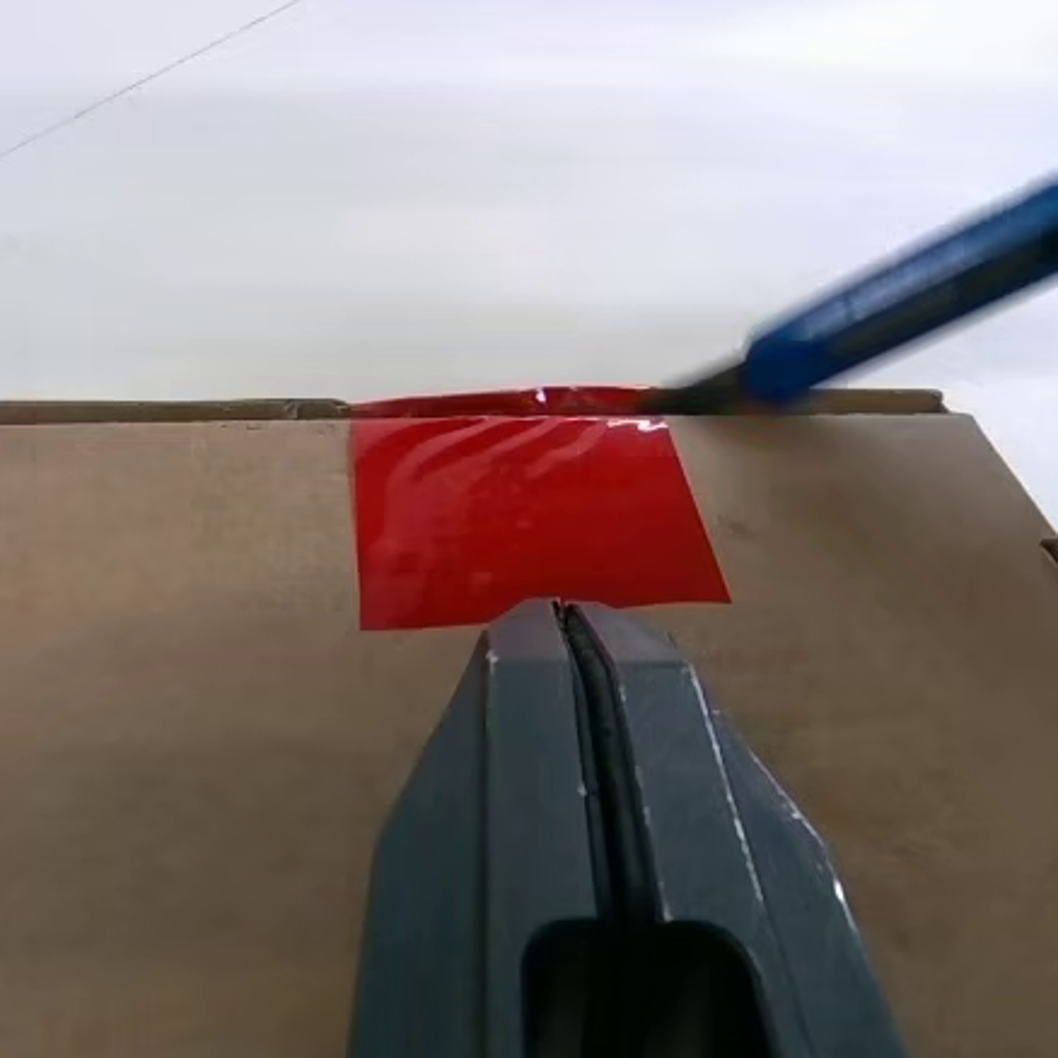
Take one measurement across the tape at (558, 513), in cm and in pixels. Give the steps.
Real span ≈ 4.6 cm
Opposite edges: (356, 527), (695, 504)
Span in the image = √((695 - 356)² + (527 - 504)²) = 340 px
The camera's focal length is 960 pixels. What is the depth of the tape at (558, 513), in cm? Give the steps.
Depth = focal length × real span / span in the image = 960 × 4.6 / 340 = 13.0 cm
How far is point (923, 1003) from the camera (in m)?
0.090
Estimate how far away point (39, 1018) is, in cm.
8.1
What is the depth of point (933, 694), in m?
0.112
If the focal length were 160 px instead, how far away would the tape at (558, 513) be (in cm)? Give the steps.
Depth = focal length × real span / span in the image = 160 × 4.6 / 340 = 2.2 cm
